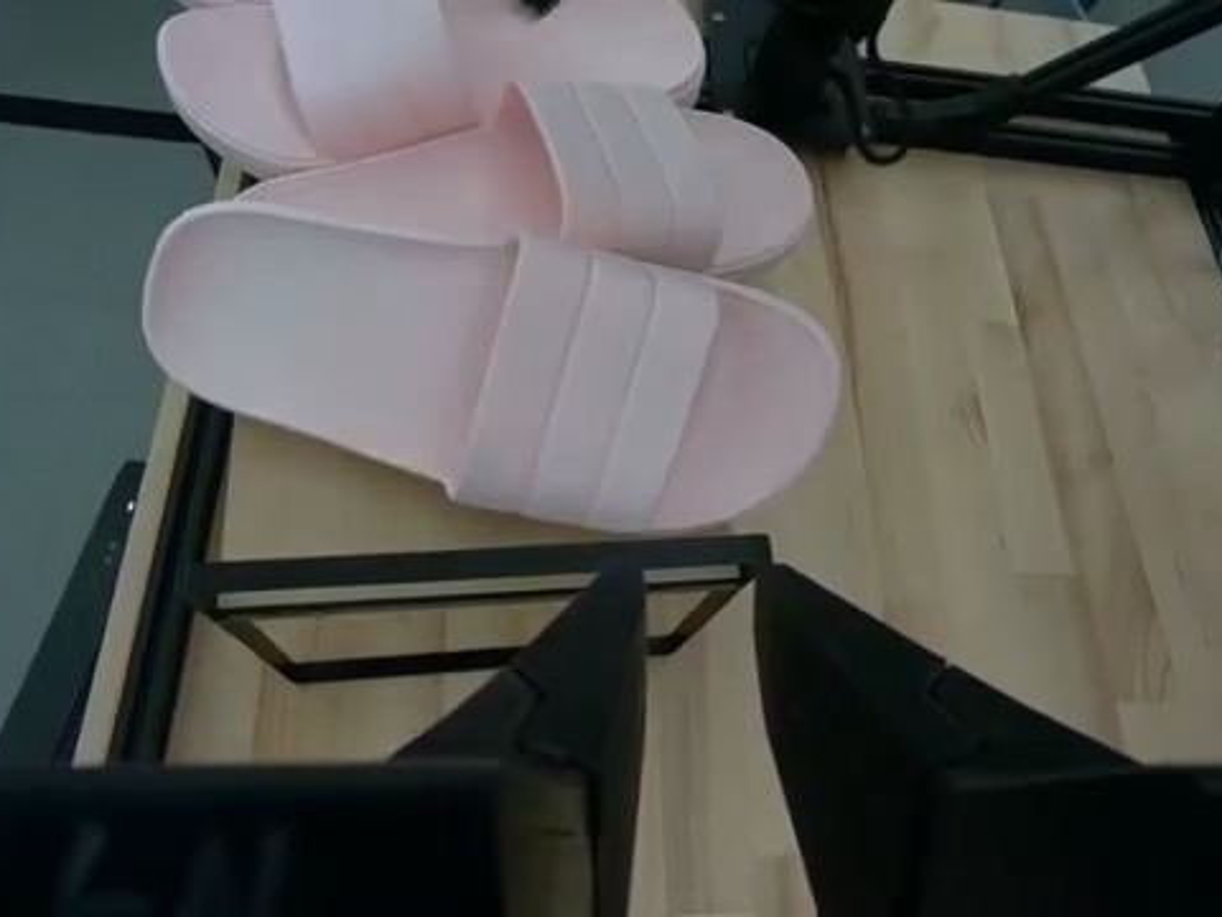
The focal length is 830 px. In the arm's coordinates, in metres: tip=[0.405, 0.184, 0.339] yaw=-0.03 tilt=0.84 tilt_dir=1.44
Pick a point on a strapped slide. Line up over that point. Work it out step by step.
Strapped slide: pixel (602, 385)
Going straight down, the gripper lands at: (574, 826)
Gap right in the picture: about -0.005 m (measured parallel to the ground, though from here the point appears right of the landing spot)
Gap up in the picture: about 0.128 m
Picture right, in the arm's axes = (cos(yaw), sin(yaw)) = (cos(-0.03), sin(-0.03)) = (1.000, -0.030)
Picture up, in the arm's axes = (-sin(yaw), cos(yaw)) = (0.030, 1.000)
Move = gap right * picture right + gap up * picture up = -0.005 * (1.000, -0.030) + 0.128 * (0.030, 1.000) = (-0.001, 0.128) m
New position = tip + move = (0.405, 0.184) + (-0.001, 0.128) = (0.404, 0.312) m
Length of the move = sqrt((-0.001)^2 + 0.128^2) = 0.128 m
Lined up before moving (within 0.02 m)? 0.128 >= 0.02, so no
